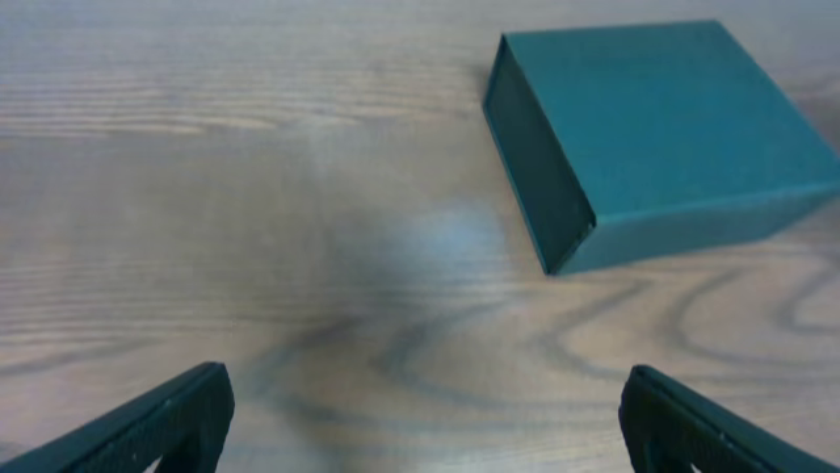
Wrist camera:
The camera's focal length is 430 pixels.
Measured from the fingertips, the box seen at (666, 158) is 26.1 centimeters away.
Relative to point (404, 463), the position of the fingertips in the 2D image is higher.
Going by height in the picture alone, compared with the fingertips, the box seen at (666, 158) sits higher.
